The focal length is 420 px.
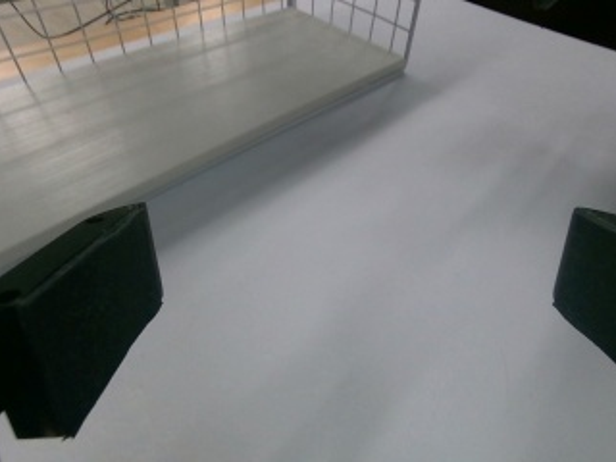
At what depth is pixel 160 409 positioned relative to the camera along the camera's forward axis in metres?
0.175

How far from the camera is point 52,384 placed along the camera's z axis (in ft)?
0.210

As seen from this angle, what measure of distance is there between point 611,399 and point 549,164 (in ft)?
0.585

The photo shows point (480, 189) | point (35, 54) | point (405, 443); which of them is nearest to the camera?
point (405, 443)

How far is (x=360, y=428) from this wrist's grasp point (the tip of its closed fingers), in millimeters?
101

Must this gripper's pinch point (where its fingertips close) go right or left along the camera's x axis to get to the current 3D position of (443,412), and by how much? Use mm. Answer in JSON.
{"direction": "right", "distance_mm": 43}

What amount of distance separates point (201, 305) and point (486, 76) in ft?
1.123

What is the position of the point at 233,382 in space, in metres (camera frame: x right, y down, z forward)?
(-0.032, 0.066, 0.183)

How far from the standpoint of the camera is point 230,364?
18.9 cm

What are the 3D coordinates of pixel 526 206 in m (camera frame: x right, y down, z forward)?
(0.145, -0.016, 0.269)

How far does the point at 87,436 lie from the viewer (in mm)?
167

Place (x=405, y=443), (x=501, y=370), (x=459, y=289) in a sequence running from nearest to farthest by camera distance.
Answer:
(x=405, y=443) < (x=501, y=370) < (x=459, y=289)

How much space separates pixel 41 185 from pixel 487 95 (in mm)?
349

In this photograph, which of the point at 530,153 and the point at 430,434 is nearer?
the point at 430,434

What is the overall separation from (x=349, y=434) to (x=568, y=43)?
0.493m

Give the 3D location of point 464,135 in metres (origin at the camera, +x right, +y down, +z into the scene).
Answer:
(0.123, -0.075, 0.322)

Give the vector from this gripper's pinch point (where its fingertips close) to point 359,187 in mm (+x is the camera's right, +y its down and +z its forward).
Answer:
(18, -31, 164)

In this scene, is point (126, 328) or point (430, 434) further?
point (430, 434)

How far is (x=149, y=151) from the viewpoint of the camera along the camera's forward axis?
0.871 feet

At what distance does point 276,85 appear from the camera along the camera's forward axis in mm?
328

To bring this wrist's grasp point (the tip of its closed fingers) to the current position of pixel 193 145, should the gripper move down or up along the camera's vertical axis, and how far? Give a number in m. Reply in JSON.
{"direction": "up", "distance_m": 0.057}

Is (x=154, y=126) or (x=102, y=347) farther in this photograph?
(x=154, y=126)

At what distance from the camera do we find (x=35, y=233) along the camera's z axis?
21.7 centimetres

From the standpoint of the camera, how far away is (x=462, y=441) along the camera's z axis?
0.169 meters

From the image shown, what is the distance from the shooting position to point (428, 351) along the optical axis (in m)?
0.196

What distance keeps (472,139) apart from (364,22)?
0.226 metres

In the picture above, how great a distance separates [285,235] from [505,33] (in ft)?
1.295
